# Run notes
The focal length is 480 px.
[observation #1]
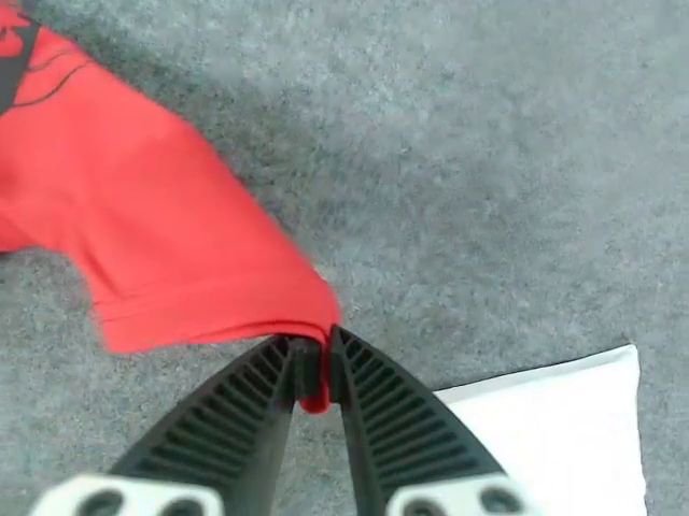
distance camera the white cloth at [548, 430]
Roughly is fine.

13 in

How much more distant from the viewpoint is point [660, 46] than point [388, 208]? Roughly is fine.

2 in

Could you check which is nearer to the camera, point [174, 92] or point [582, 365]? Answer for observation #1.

point [174, 92]

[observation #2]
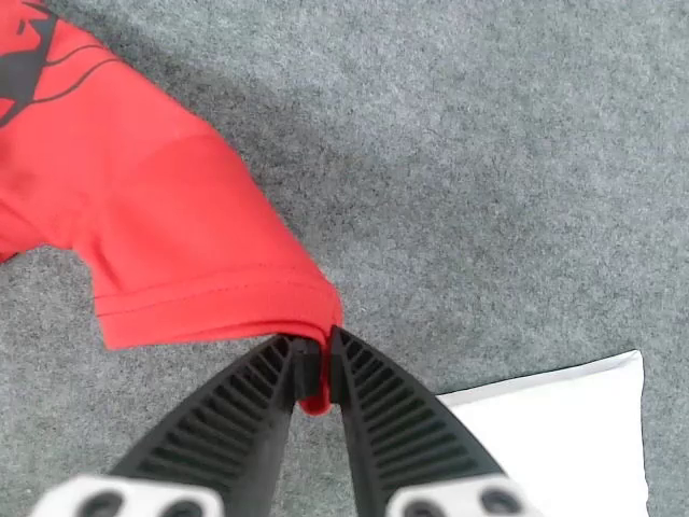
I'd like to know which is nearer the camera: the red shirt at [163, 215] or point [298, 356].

point [298, 356]

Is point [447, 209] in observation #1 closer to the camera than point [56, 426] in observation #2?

no

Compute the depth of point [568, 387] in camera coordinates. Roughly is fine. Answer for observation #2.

13 in

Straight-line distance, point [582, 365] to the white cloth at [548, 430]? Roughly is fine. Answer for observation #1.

2 in

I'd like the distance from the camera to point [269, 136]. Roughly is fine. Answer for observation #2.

11 in

